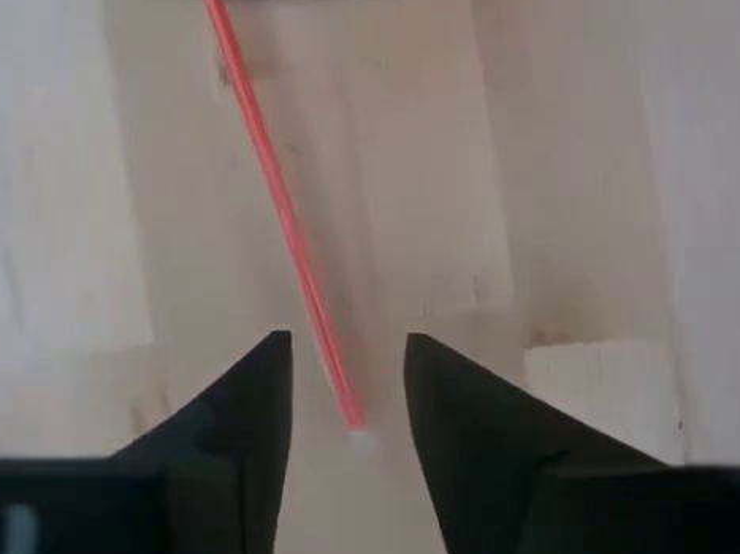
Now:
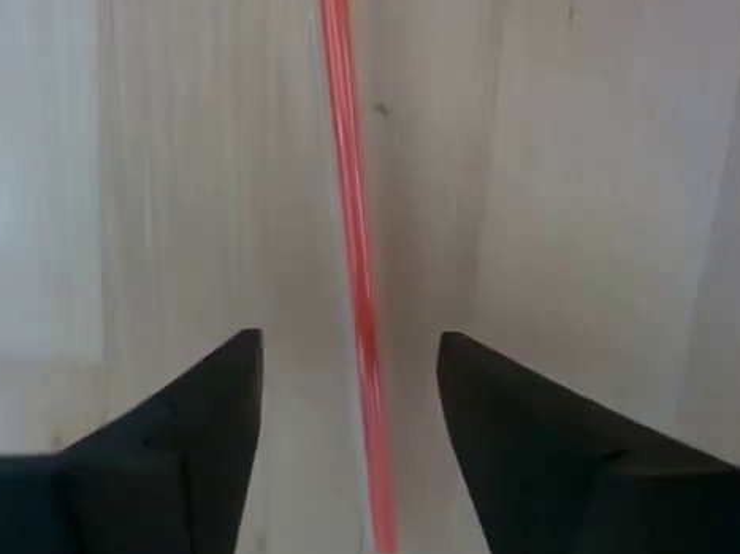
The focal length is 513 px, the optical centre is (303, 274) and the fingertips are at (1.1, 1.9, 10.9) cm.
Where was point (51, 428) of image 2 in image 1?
[127, 400]
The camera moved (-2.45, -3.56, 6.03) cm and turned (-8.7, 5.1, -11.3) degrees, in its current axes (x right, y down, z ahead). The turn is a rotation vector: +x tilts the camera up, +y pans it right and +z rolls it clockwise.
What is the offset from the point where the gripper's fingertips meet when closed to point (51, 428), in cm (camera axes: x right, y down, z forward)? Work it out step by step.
In image 1: (127, 400)
Lens distortion: small
Corrected for the turn = (127, 400) rotated by (8.7, -5.1, 11.3) degrees = (64, 282)
Disparity in y = 282 − 428 = -146 px
Pixels from centre = 282 − 274 = 8 px
Depth = (focal length × move down − pixels from centre × move ahead) / disparity = (513 × (-3.56) − 8 × 6.03) / (-146) = (-1826.28 − 48.24) / (-146) = -1874.52 / (-146) = 12.8 cm
Right of the camera = (x − centre x) × depth / focal length = (51 − 303) × 12.8 / 513 = -6.3 cm
Down from the camera = (y − centre y) × depth / focal length = (428 − 274) × 12.8 / 513 = 3.8 cm
Offset = (right, down, depth) − fingertips = (-6.3, 3.8, 12.8) − (1.1, 1.9, 10.9) = (-7.4, 1.9, 1.9) cm
Between the fingers? no
